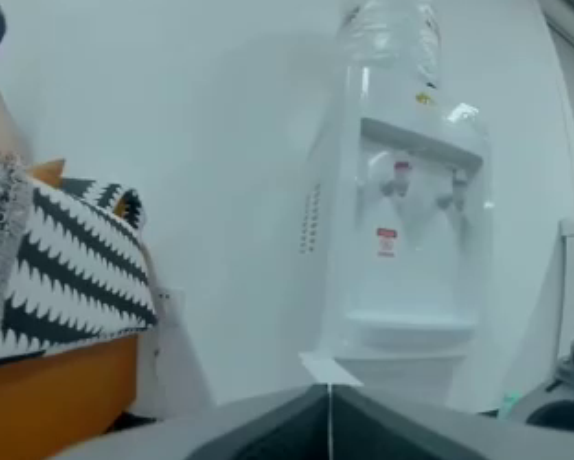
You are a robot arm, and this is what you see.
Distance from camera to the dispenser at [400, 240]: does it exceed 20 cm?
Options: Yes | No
Yes
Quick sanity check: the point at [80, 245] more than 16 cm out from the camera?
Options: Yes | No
Yes
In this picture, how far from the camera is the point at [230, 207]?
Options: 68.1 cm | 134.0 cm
68.1 cm
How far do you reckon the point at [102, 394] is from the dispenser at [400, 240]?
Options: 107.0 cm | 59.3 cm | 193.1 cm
59.3 cm
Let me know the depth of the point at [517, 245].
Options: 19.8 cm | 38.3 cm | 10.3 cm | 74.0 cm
74.0 cm
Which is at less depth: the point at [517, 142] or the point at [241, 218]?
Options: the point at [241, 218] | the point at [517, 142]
the point at [241, 218]
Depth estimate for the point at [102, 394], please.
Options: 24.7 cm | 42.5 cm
42.5 cm
